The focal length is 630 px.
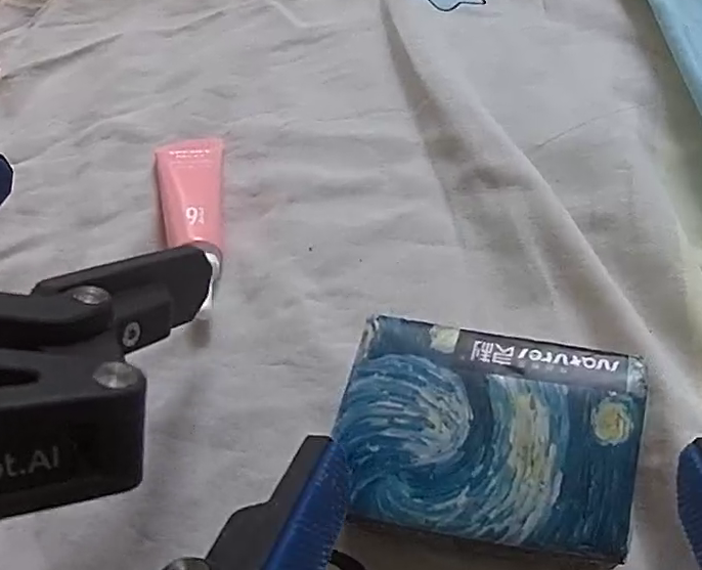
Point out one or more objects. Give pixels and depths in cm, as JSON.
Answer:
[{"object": "pink tube", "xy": [189, 195], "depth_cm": 19.0}]

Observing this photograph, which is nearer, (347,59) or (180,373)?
(180,373)

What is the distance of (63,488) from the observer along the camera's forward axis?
3.35 inches

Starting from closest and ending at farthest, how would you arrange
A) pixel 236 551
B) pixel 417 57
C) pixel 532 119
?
pixel 236 551, pixel 532 119, pixel 417 57

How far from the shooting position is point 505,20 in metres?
0.22

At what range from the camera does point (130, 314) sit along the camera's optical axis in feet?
0.39

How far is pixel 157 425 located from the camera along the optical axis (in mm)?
160

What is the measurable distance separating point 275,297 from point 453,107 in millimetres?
82

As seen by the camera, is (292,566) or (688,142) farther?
(688,142)

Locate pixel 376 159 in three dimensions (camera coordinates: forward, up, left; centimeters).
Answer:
(19.2, 3.9, -0.7)

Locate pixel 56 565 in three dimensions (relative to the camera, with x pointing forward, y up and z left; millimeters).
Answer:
(144, -72, 83)

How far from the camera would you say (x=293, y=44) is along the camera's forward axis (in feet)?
0.77

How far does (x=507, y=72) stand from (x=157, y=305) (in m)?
0.14

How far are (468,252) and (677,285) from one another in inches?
2.23

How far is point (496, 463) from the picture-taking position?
0.386 ft

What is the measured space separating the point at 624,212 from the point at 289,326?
0.10 meters

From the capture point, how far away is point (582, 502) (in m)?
0.11

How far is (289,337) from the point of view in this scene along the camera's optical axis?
0.17 m
